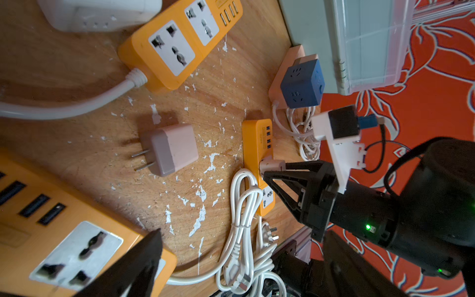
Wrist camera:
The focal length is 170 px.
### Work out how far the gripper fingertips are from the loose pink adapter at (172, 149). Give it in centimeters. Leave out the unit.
10.2

